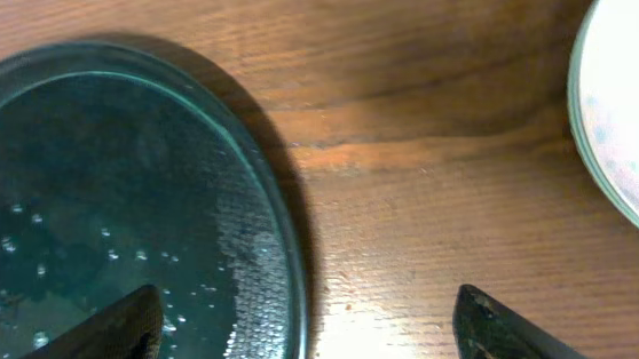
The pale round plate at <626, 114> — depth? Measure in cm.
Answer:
19.3 cm
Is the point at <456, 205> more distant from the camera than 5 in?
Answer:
Yes
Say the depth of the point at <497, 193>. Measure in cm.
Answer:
21.6 cm
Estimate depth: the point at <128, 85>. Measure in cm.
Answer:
25.9 cm
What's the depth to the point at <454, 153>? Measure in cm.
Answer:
22.2 cm
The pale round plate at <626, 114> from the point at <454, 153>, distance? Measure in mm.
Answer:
83 mm
